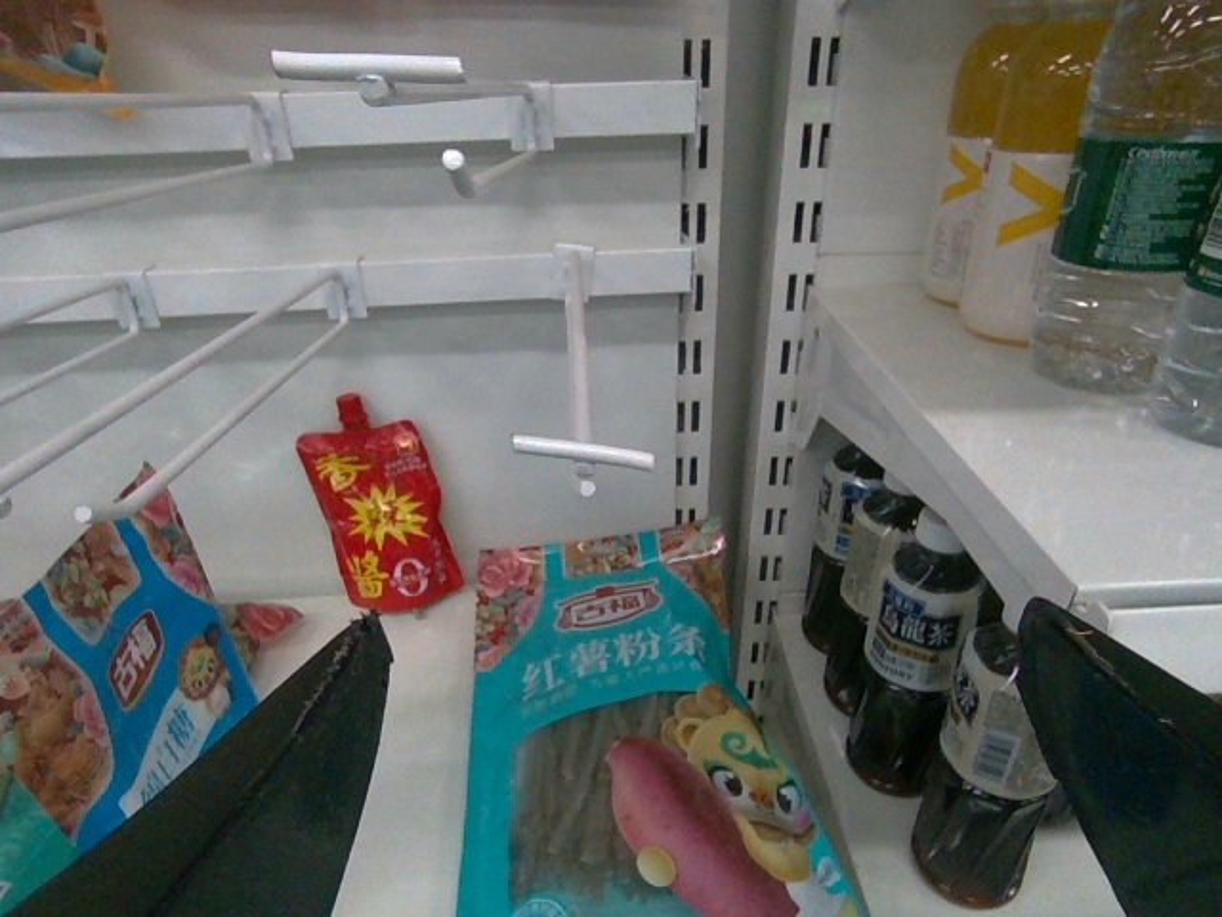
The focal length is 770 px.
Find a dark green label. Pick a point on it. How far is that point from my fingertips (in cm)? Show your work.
Where the fingertips would meet: at (694, 652), depth ≈ 10.0 cm
Dark green label: at (1138, 191), depth ≈ 32.7 cm
Ahead = object depth - fingertip depth = 32.7 - 10.0 = 22.7 cm
Right of the fingertips ≈ 21.1 cm
Down from the fingertips ≈ -14.6 cm
Distance = √(ahead² + right² + down²) = √(22.7² + 21.1² + (-14.6)²) = 34.3 cm
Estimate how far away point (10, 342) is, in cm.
49.4
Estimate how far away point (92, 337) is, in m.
0.50
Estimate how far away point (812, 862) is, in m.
0.39
